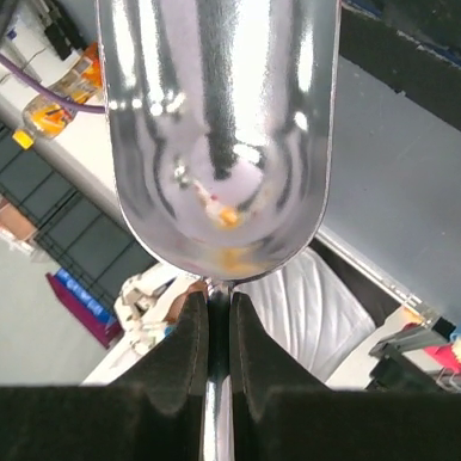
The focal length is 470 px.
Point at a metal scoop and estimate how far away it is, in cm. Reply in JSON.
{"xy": [220, 38], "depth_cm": 10.7}
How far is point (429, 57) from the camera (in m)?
0.312
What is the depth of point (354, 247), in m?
0.717
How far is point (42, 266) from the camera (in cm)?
255.9
